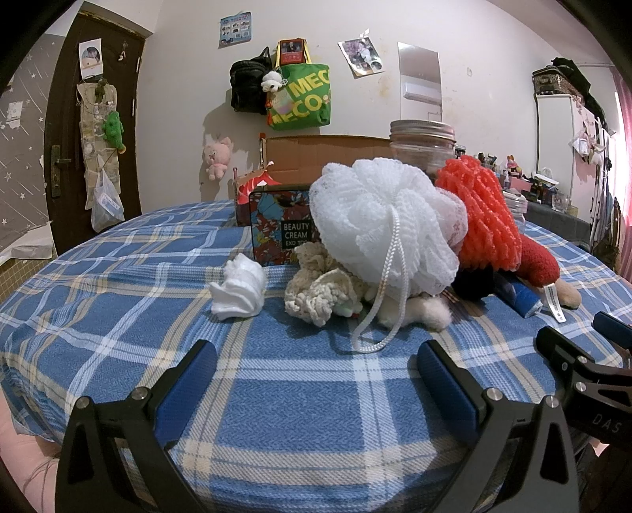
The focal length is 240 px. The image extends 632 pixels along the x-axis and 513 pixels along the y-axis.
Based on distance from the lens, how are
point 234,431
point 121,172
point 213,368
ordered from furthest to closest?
point 121,172 > point 213,368 > point 234,431

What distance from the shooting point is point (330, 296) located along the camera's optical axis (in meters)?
0.119

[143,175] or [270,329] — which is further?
[143,175]

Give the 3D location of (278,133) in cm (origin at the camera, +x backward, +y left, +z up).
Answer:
(-121.9, 21.8, 81.5)

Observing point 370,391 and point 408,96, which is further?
point 408,96

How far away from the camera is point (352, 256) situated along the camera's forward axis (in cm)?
11.6

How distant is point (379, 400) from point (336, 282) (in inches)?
2.39

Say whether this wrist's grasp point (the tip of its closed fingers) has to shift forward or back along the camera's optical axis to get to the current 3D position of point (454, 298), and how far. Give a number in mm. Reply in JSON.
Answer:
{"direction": "forward", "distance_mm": 24}

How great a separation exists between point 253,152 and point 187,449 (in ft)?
4.824

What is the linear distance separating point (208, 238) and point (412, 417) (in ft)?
0.856

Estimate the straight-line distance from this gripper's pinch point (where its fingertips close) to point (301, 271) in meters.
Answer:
0.039

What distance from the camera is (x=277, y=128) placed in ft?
3.602

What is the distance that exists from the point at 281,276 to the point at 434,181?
138mm

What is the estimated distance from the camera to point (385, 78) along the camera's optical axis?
105.9 cm

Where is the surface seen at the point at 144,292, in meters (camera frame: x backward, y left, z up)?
(-0.157, 0.137, -0.015)

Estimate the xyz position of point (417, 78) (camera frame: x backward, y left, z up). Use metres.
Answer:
(-1.043, -0.633, 1.221)

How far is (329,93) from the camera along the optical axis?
38.87 inches

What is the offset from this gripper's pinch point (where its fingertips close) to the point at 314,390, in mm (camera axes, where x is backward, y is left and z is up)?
(36, 1, -14)

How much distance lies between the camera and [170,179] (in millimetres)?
1299

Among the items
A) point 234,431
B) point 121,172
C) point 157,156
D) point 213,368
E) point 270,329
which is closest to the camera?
point 234,431

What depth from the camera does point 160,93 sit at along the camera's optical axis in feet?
3.312

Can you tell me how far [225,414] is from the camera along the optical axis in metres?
0.080

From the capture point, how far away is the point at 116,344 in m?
0.104

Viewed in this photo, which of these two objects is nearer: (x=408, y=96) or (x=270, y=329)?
(x=270, y=329)

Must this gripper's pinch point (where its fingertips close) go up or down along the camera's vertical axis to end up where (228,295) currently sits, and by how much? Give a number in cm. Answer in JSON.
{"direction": "up", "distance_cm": 2.3}

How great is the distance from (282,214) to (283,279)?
0.156 ft

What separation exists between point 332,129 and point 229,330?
1403 millimetres
